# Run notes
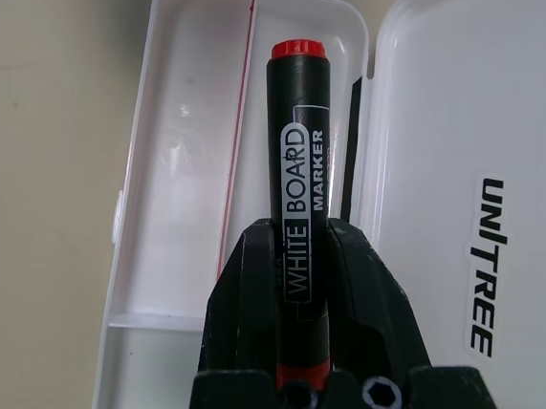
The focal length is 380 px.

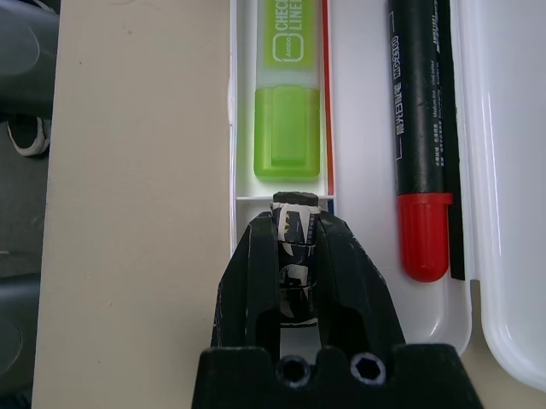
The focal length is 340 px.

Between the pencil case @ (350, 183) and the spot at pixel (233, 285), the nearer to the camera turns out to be the spot at pixel (233, 285).
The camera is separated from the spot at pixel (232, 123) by 131 millimetres.
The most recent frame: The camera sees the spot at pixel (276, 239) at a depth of 100 millimetres.
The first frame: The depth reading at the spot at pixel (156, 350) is 140 millimetres.
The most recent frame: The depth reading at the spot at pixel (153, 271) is 131 millimetres.
